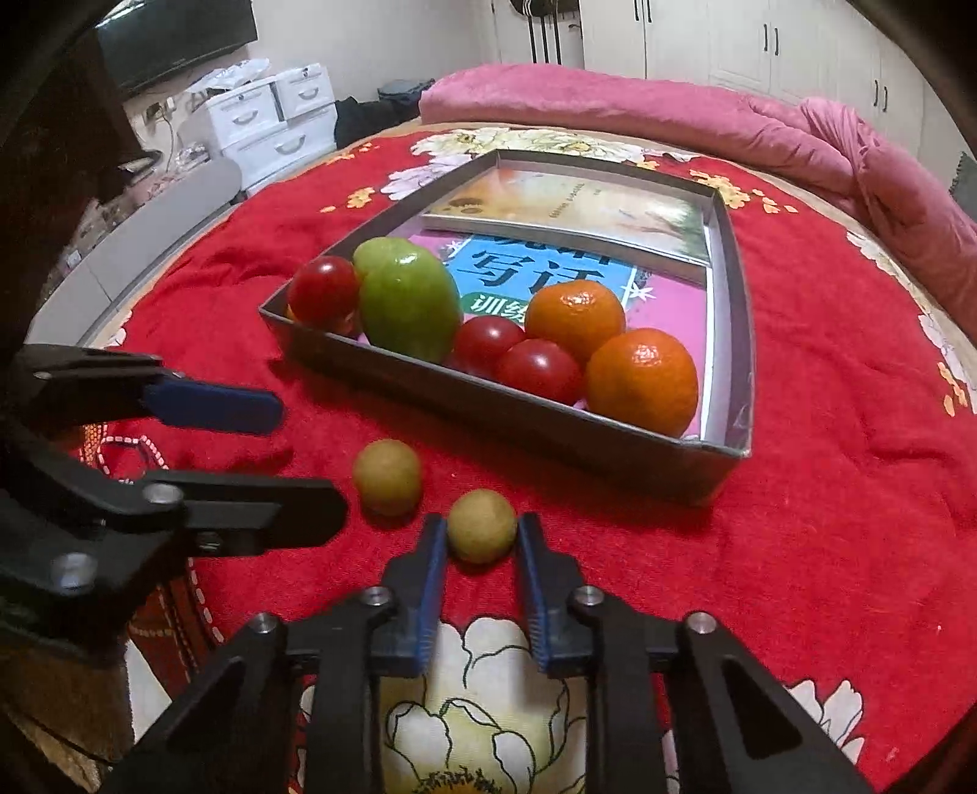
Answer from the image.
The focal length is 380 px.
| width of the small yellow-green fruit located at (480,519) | 0.021 meters |
